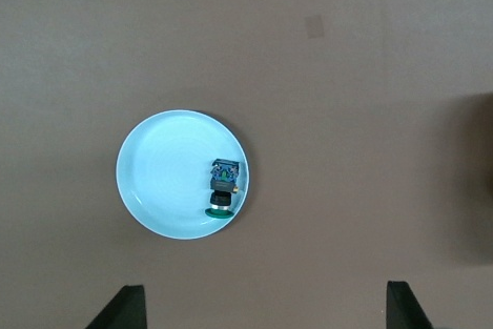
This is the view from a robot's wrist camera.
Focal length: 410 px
How much approach distance remains between the fingertips and the light blue plate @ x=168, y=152, in centimeters? Reply in plain English. Along where the gripper points, the separation between its tips and the light blue plate is 41.7cm.
Estimate the left/right move needed to align the gripper with the light blue plate. (in centimeters) Reply in plain English. The sideways correction needed to align the end effector with the light blue plate is 16.9cm left.
